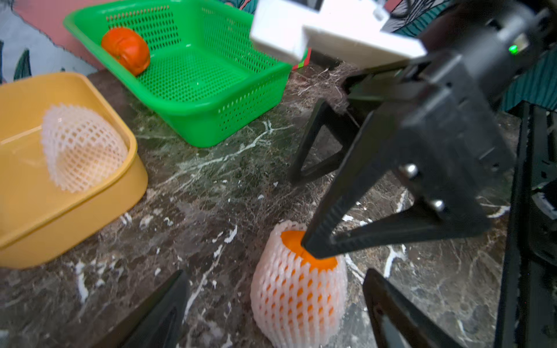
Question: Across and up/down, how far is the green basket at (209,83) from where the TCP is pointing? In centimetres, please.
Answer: 12.9 centimetres to the left, 5.3 centimetres up

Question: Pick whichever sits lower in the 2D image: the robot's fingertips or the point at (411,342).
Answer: the point at (411,342)

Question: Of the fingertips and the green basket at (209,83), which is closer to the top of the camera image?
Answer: the green basket at (209,83)

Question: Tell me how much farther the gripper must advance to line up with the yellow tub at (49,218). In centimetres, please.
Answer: 6.3 centimetres

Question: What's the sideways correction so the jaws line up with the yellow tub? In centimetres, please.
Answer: 18.4 centimetres to the left

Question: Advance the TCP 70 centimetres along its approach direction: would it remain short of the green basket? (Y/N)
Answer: N

